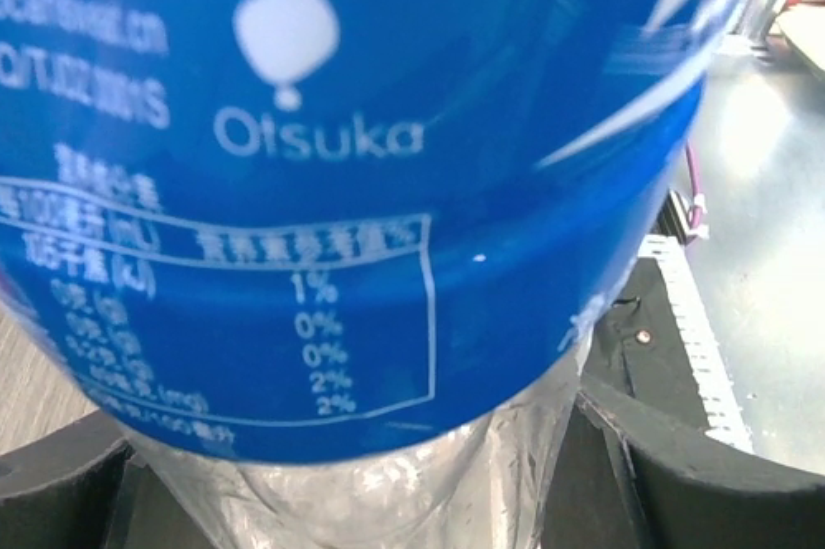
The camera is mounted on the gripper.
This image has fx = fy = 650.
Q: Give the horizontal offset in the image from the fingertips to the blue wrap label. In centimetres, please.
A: Left by 0.5 cm
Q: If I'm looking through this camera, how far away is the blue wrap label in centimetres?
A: 5.3 cm
